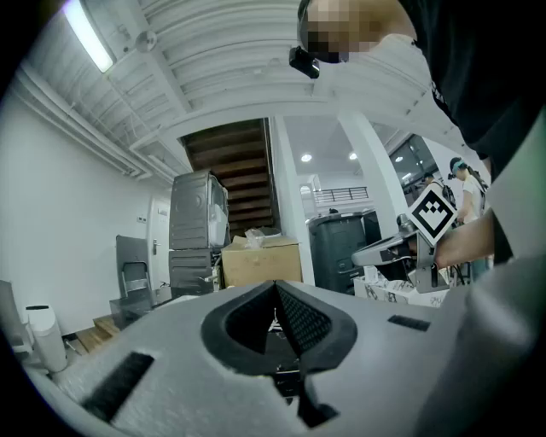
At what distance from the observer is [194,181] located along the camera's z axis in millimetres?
1254

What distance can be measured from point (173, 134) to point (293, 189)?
179.9 centimetres

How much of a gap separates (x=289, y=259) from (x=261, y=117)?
1694 millimetres

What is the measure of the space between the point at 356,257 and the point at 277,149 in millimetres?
1673

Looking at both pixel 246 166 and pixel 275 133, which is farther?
pixel 246 166

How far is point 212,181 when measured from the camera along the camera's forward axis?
1335 millimetres

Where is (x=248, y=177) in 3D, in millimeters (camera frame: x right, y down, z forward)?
(-442, -716, 2234)

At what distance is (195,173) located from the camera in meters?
1.274

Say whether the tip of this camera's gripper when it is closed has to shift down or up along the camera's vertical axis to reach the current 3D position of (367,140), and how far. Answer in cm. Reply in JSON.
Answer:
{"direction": "up", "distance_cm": 85.2}

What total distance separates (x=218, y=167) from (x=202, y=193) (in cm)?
102.4

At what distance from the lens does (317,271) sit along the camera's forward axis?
1.284 meters

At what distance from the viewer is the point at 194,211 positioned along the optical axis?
1183 mm

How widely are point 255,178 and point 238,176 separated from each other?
1.062 ft

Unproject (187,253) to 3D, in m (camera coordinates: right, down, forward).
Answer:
(-0.839, 0.347, 1.095)

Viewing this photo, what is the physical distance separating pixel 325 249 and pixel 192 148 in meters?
2.357

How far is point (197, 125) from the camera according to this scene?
1.302 meters

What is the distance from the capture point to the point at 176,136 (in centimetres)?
136.3

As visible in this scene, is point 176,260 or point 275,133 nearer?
point 176,260

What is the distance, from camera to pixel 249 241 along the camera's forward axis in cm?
96.6

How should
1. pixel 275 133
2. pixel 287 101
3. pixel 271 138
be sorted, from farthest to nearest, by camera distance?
pixel 271 138 > pixel 275 133 > pixel 287 101

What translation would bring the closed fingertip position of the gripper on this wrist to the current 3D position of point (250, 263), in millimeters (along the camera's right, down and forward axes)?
(-158, 247, 699)

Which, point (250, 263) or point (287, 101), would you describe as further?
point (287, 101)

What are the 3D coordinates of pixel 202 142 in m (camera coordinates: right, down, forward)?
(-1.079, -1.144, 1.659)

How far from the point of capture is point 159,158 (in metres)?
1.689

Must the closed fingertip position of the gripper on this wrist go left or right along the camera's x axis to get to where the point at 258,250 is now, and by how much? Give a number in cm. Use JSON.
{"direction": "left", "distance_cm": 10.1}

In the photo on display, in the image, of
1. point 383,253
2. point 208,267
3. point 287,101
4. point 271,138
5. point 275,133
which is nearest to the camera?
point 383,253

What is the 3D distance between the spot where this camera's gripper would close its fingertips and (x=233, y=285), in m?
0.856
